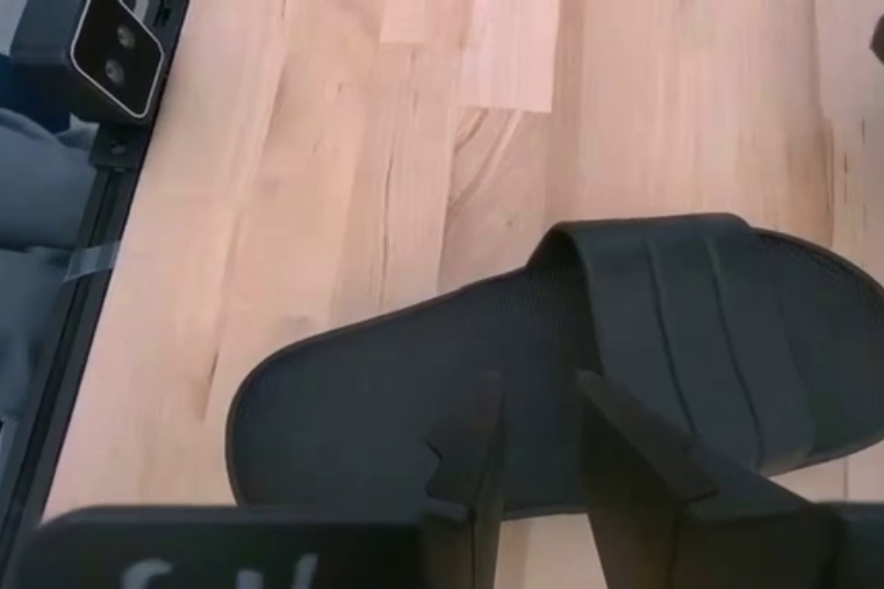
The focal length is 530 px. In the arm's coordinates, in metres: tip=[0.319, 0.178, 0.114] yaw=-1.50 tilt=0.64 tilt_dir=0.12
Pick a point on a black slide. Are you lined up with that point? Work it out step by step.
Black slide: pixel (719, 316)
Going straight down, the gripper lands at: (533, 414)
Offset right in the image: about 0.064 m
Offset up in the image: about 0.032 m
Image right, in the arm's axes = (cos(yaw), sin(yaw)) = (cos(-1.50), sin(-1.50)) = (0.071, -0.997)
Image up, in the arm's axes = (-sin(yaw), cos(yaw)) = (0.997, 0.071)
Move = offset right * image right + offset up * image up = 0.064 * (0.071, -0.997) + 0.032 * (0.997, 0.071) = (0.036, -0.062) m
New position = tip + move = (0.319, 0.178) + (0.036, -0.062) = (0.355, 0.116) m
Length of the move = sqrt(0.036^2 + (-0.062)^2) = 0.072 m
Lined up (within 0.02 m)? 0.072 >= 0.02, so no
